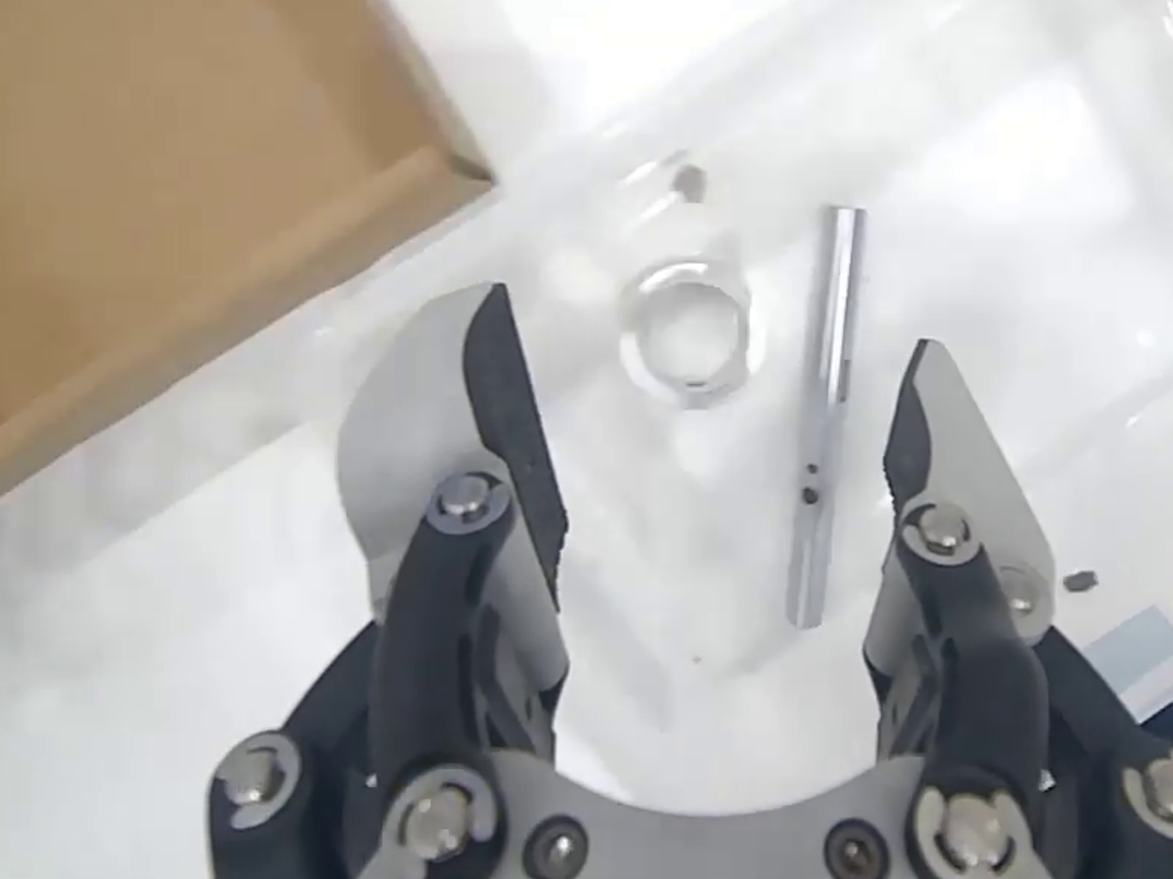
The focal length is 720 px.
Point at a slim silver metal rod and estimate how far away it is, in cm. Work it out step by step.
Location: (825, 411)
Edge pixels: (803, 628), (845, 206)
Span in the image = √((845 − 803)² + (628 − 206)²) = 424 px
Real span ≈ 15.6 cm
Distance from the camera = focal length × real span ÷ span in the image = 720 × 15.6 ÷ 424 = 26.5 cm
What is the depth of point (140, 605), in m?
0.250
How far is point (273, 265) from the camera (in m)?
0.174
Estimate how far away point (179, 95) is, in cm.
22.0
